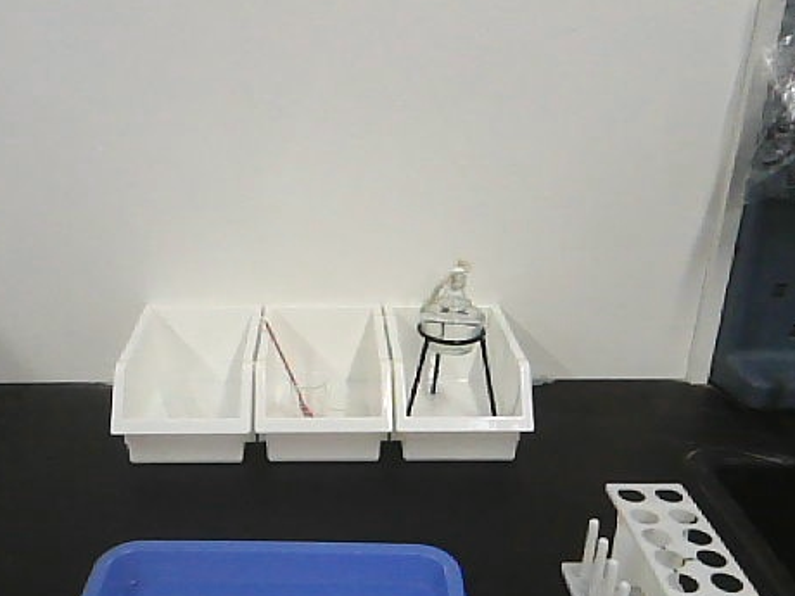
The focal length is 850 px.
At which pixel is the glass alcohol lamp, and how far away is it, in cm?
(451, 323), 101.6 cm
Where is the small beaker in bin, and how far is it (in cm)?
(303, 396), 107.4 cm
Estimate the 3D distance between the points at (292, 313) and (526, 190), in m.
0.337
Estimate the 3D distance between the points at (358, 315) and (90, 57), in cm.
45.2
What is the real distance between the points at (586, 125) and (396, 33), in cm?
25.8
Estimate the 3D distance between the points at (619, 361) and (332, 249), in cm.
42.3
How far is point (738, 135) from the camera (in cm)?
103.2
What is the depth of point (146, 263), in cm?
109.7
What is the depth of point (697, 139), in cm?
105.0
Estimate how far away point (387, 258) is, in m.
1.099
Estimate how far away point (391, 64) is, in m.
1.005
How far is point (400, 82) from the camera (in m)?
1.012
